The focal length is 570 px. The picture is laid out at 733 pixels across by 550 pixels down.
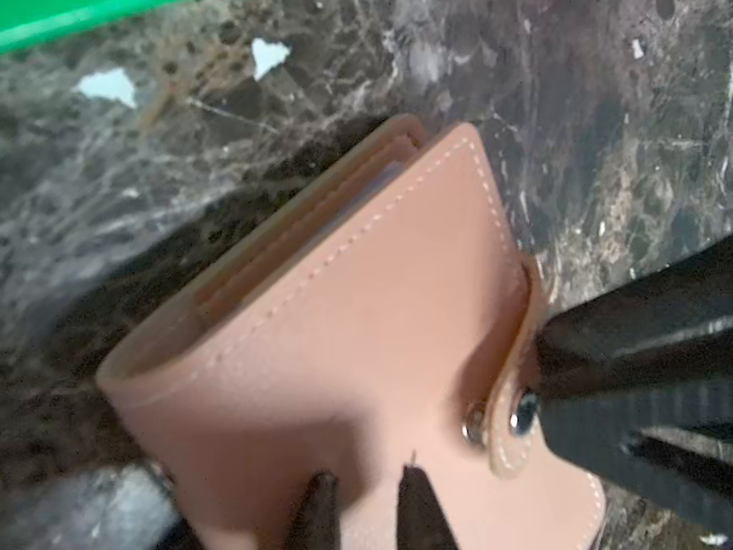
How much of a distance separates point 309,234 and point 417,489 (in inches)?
1.68

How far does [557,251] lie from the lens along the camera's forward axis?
6.62 inches

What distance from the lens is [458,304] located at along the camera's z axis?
0.114 metres

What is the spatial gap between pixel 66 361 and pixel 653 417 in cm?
9.5

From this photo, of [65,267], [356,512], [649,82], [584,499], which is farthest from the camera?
[649,82]

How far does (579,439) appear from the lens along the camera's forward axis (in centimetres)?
11.4

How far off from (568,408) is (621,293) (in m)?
0.023

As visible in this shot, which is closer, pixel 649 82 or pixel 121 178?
pixel 121 178

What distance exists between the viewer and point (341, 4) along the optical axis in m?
0.106

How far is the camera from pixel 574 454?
0.383 ft

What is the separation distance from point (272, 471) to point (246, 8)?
0.071m

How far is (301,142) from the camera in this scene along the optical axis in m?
0.105

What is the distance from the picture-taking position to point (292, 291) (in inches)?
3.51

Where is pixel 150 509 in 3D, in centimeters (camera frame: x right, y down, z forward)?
(-3.4, 3.3, 9.6)

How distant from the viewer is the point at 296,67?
10.2cm

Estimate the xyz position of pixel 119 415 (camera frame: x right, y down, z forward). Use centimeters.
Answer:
(-3.5, 1.8, 8.3)

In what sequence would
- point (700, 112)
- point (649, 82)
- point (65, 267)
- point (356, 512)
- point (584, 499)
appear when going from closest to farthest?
point (65, 267)
point (356, 512)
point (584, 499)
point (649, 82)
point (700, 112)

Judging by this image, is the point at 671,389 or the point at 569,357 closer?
the point at 671,389

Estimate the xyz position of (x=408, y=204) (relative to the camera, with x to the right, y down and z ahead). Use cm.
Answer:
(0.7, -1.2, 10.2)

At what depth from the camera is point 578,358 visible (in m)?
0.120

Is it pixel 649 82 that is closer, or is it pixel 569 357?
pixel 569 357

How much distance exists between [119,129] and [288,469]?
0.055m
